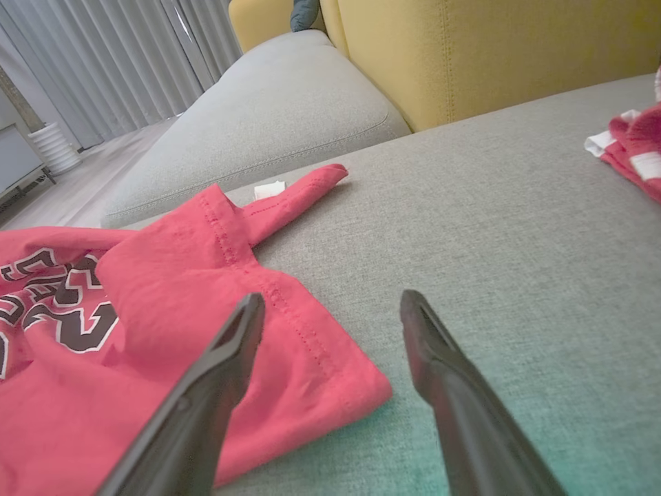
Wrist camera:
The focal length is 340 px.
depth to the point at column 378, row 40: 695 millimeters
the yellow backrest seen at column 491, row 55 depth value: 414 millimeters
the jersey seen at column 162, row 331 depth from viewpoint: 143 millimeters
